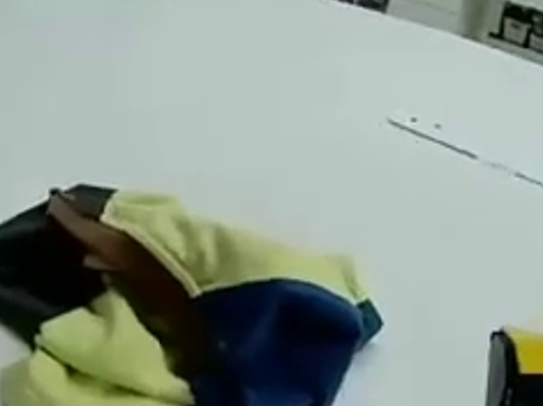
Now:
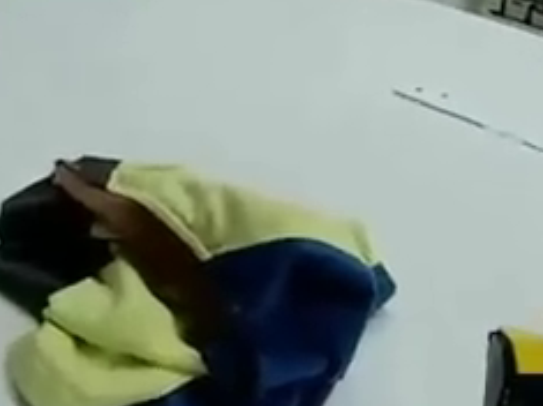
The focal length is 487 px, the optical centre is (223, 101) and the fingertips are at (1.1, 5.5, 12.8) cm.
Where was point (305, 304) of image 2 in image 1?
[292, 343]
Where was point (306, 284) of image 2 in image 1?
[293, 324]
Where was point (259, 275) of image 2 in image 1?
[248, 313]
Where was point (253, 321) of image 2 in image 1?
[241, 357]
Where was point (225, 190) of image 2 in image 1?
[215, 228]
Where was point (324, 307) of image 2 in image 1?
[310, 346]
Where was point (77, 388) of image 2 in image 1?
out of view
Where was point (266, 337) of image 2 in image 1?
[254, 373]
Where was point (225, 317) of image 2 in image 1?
[213, 351]
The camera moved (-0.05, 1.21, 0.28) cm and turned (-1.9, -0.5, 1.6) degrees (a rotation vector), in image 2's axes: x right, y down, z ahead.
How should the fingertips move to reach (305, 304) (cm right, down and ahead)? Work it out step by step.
Match in image 1: (292, 343)
Lens distortion: too large to triangulate
Estimated depth ≈ 20.9 cm
Right of the camera ≈ 3.8 cm
Down from the camera ≈ 9.4 cm
From the fingertips = (right, down, depth) − fingertips = (3.8, 9.4, 20.9) − (1.1, 5.5, 12.8) = (2.7, 3.9, 8.1) cm
Would the fingertips close on that exact spot? no
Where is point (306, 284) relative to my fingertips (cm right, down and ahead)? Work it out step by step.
Match in image 1: (293, 324)
Lens distortion: too large to triangulate
Estimated depth ≈ 20.8 cm
Right of the camera ≈ 3.7 cm
Down from the camera ≈ 8.4 cm
From the fingertips = (right, down, depth) − fingertips = (3.7, 8.4, 20.8) − (1.1, 5.5, 12.8) = (2.6, 2.9, 8.0) cm
Would the fingertips close on that exact spot? no
